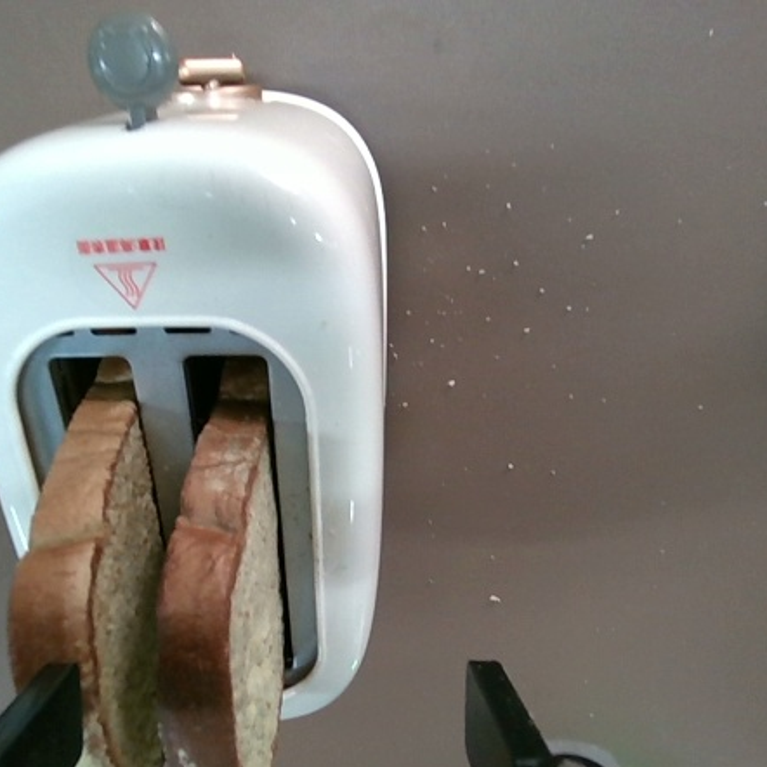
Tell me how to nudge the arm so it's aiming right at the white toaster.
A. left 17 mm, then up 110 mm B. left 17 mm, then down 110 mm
A.
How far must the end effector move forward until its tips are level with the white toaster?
19 mm.
